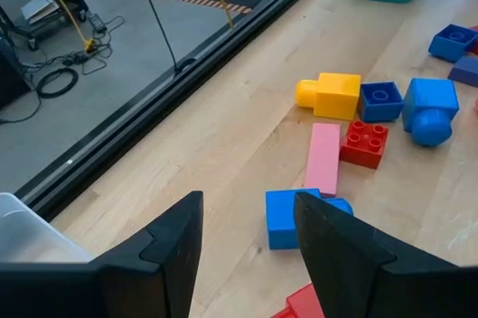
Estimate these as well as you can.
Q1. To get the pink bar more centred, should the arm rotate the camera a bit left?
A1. No.

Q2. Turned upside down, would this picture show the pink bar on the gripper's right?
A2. No.

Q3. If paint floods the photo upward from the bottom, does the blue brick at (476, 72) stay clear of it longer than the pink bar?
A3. Yes.

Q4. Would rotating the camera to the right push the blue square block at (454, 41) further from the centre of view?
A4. No.

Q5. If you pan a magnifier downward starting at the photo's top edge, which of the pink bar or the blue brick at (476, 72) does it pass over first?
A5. The blue brick.

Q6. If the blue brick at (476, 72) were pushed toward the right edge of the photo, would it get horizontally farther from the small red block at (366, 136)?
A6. Yes.

